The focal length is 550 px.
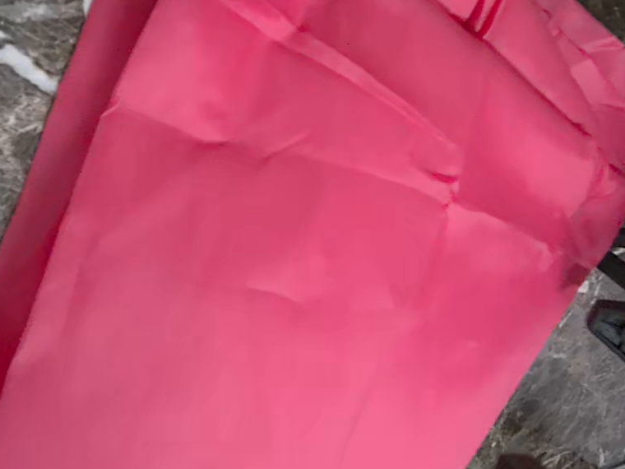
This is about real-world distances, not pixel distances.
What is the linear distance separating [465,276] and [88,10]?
0.185 meters

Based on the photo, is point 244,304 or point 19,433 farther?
point 244,304

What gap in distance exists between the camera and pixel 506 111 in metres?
0.236

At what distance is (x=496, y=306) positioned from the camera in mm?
280

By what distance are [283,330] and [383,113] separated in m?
0.081

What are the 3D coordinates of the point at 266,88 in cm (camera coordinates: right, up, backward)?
(-1.6, 4.5, -17.7)

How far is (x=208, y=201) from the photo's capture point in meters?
0.171

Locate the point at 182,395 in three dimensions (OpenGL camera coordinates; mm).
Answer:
(-42, -47, -177)

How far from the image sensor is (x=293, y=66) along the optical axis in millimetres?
181

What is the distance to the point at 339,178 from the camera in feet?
0.657

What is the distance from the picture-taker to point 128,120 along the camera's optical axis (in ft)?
0.501

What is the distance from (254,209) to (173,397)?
0.061 meters

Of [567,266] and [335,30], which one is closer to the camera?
[335,30]

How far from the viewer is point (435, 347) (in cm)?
25.8

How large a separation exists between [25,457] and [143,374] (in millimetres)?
37

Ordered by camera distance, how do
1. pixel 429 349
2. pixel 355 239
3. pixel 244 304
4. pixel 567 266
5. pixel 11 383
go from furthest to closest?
pixel 567 266 > pixel 429 349 > pixel 355 239 > pixel 244 304 > pixel 11 383

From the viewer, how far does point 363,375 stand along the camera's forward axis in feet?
0.760

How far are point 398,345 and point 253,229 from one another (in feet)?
0.295

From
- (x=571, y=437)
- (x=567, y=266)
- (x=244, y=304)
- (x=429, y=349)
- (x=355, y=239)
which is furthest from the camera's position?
(x=571, y=437)

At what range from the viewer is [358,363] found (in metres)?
0.228

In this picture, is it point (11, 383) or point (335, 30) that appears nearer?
point (11, 383)

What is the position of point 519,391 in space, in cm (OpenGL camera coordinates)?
(13.3, -9.4, -40.6)

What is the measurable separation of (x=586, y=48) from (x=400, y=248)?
0.455 ft
